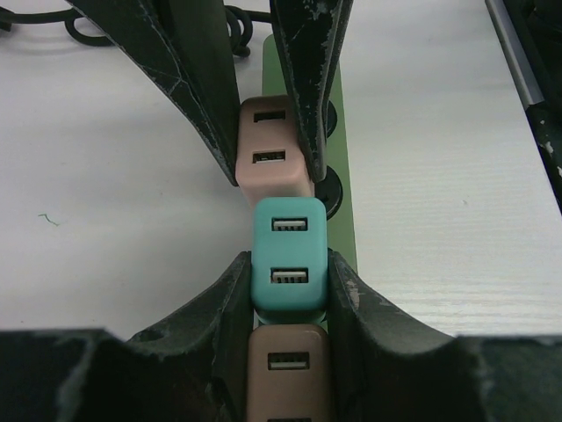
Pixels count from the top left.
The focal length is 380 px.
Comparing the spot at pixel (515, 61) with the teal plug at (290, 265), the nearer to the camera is the teal plug at (290, 265).
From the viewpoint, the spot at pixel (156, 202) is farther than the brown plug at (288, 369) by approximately 0.13 metres.
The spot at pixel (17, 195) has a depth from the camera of 0.25 metres.
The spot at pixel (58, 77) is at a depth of 0.30 metres.
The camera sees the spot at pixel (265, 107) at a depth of 0.15 metres.
